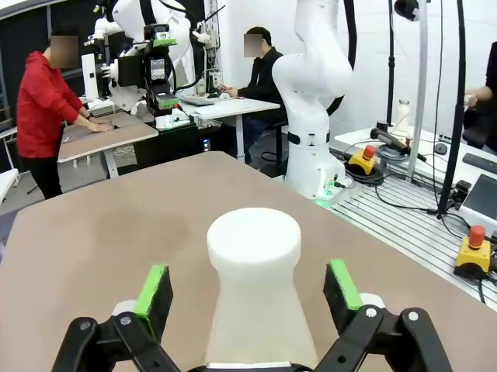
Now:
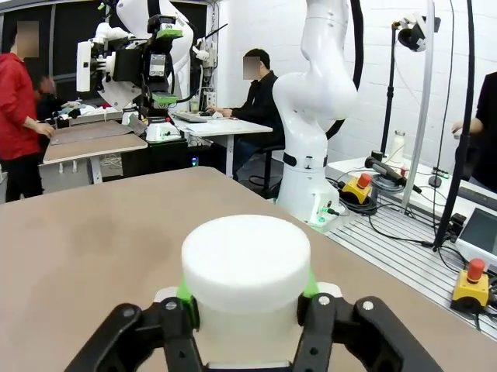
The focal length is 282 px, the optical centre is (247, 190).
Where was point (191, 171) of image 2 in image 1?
[202, 157]
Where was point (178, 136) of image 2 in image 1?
[188, 121]
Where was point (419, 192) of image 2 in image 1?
[424, 160]
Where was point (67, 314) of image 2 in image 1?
[100, 298]
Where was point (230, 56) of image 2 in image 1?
[232, 34]
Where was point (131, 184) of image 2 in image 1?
[146, 176]
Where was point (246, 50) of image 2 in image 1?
[247, 28]
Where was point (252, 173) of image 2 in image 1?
[264, 149]
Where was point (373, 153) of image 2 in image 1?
[378, 123]
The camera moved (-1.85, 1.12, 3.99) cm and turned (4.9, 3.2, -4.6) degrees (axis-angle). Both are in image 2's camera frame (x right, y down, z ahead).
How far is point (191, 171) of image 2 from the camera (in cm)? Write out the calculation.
In image 1: (202, 157)
Lens distortion: small
Corrected for the turn = (202, 157) rotated by (-4.9, -3.2, 4.6) degrees = (188, 177)
Shift in y = 177 - 171 = 6 px, too small to triangulate
Depth by eye ≈ 72.5 cm
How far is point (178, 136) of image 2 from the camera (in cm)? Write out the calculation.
In image 1: (188, 121)
Lens distortion: small
Corrected for the turn = (188, 121) rotated by (-4.9, -3.2, 4.6) degrees = (177, 140)
Shift in y = 140 - 136 = 4 px, too small to triangulate
Depth by eye ≈ 168.3 cm
